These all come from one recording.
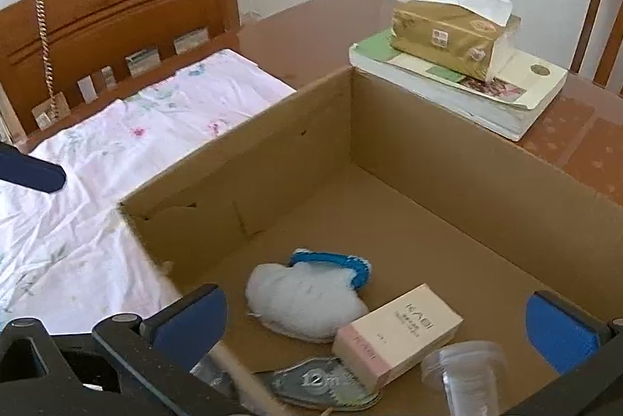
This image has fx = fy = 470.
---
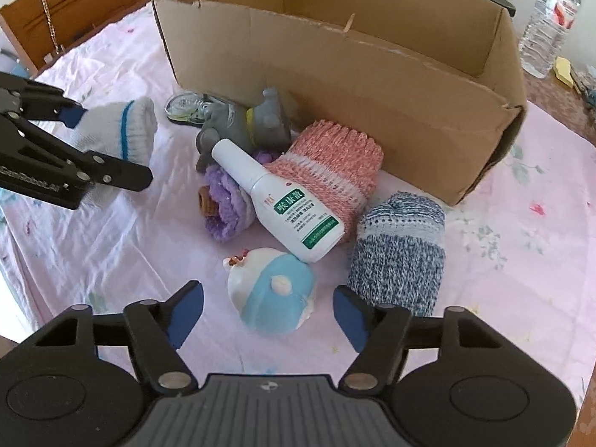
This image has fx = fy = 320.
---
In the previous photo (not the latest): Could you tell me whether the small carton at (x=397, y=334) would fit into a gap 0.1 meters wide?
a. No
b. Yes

b

